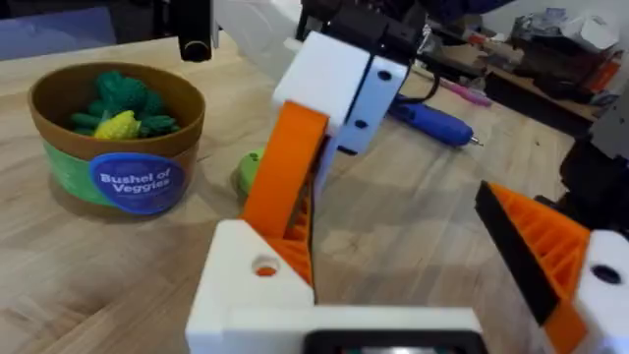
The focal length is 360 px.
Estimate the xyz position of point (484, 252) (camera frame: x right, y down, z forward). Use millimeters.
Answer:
(208, 86, 431)

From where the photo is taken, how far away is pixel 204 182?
15.68 inches

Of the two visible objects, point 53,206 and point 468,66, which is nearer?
point 53,206

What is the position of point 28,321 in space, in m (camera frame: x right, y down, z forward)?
(-0.194, 0.096, 0.245)

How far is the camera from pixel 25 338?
0.778 feet

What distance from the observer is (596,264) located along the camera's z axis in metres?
0.11

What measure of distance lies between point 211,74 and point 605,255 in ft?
1.95

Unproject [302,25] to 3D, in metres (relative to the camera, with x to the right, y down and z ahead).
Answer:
(-0.005, -0.085, 0.195)

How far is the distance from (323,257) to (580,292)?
0.27m

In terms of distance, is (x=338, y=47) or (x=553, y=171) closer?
(x=338, y=47)

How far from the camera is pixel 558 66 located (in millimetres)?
1821

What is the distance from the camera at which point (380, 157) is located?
542 millimetres

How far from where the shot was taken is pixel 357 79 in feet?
0.51

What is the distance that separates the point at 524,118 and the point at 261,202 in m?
0.92

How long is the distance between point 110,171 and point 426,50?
1.49 meters

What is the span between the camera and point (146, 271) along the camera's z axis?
0.974 feet

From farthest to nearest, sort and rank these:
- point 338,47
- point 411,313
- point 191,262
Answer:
point 191,262 → point 338,47 → point 411,313

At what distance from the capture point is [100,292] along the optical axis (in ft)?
0.90

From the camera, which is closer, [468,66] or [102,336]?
[102,336]

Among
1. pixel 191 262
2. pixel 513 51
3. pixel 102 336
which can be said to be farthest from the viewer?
pixel 513 51

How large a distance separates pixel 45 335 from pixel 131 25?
287.1 cm

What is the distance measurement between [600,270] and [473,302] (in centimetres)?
28.2

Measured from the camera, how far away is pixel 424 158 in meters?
0.57
